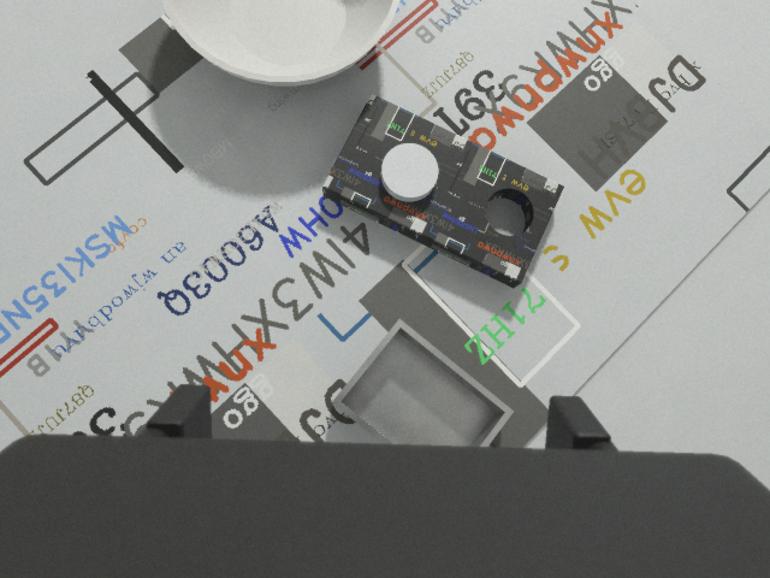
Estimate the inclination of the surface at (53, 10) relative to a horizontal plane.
0 deg.
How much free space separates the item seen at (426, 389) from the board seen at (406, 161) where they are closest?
0.043 meters.
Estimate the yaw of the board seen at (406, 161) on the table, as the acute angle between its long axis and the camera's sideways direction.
26 deg.
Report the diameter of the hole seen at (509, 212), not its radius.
0.024 meters.
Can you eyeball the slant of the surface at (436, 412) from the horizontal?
0 deg.
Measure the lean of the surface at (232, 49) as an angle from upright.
49 deg.
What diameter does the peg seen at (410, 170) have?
0.027 meters.
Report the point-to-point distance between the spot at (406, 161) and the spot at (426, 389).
0.110 meters.
